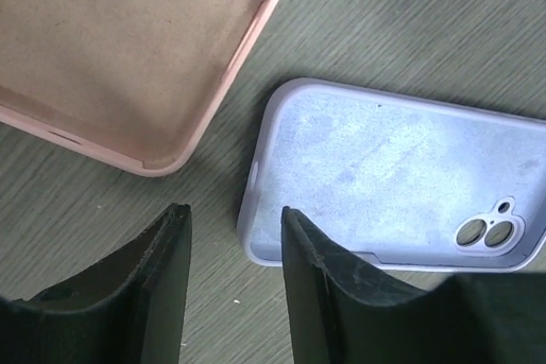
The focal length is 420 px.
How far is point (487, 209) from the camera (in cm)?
19.3
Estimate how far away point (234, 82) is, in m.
0.144
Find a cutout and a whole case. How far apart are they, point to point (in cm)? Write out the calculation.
Cutout: pixel (473, 229), depth ≈ 20.2 cm
Whole case: pixel (105, 27), depth ≈ 12.6 cm
Difference across the image ≈ 17.1 cm
Depth difference = 20.2 - 12.6 = 7.6 cm
Straight-line distance = √(difference across the image² + depth difference²) = √(17.1² + 7.6²) = 18.7 cm
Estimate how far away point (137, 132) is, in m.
0.143
